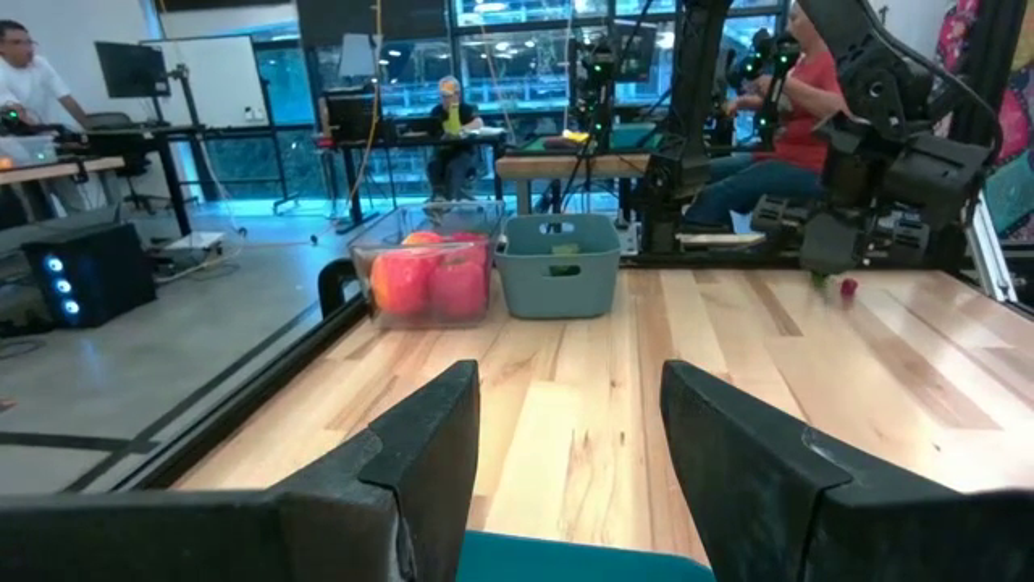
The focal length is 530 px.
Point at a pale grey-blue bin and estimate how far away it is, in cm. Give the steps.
Location: (543, 296)
Opposite edges: (498, 266), (617, 266)
Apparent size = 617 - 498 = 119 px
Physical size ≈ 13.1 cm
Depth = focal length × physical size / apparent size = 530 × 13.1 / 119 = 58.3 cm
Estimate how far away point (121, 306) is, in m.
3.052
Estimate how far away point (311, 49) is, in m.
4.529
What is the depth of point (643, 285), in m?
0.683
